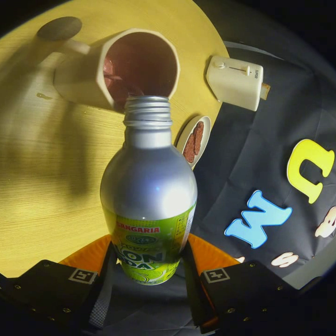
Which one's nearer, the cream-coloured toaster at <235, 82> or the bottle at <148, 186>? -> bottle
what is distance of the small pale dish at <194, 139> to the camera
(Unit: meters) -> 0.494
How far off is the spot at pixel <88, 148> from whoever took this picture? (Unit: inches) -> 8.3
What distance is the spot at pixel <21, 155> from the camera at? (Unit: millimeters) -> 122
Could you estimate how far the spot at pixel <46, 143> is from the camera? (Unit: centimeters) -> 14.9
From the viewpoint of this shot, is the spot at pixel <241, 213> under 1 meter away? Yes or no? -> yes
